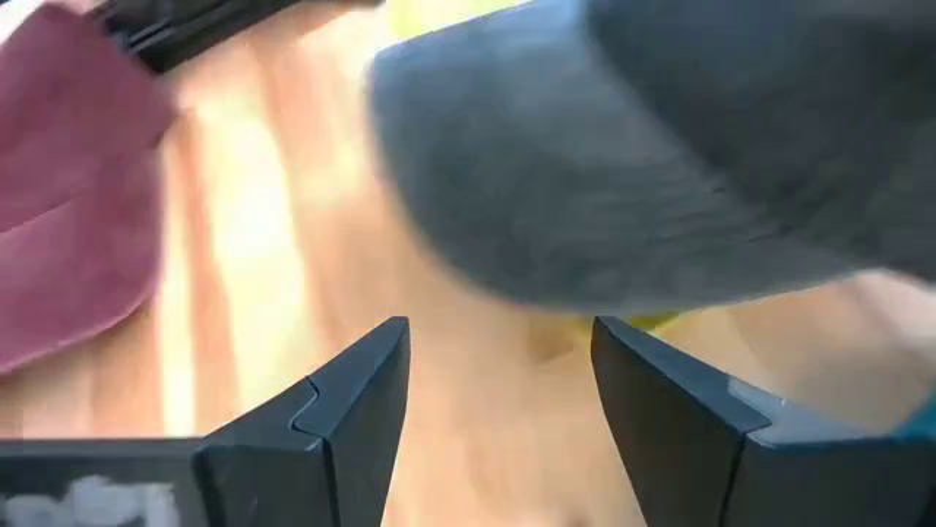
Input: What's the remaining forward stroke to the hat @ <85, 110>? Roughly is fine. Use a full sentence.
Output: Projected onto the approach axis, the distance from the fingertips to the hat @ <85, 110> comes to 19 cm.
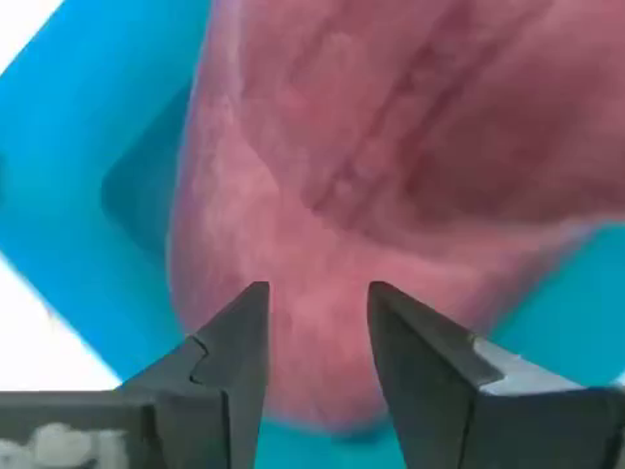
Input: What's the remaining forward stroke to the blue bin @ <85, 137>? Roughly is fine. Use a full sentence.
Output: Projected onto the approach axis, the distance from the fingertips to the blue bin @ <85, 137> comes to 9 cm.
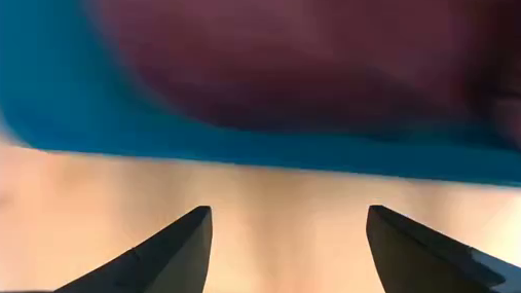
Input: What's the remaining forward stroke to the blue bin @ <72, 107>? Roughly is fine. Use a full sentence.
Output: Projected onto the approach axis, the distance from the fingertips to the blue bin @ <72, 107> comes to 6 cm.
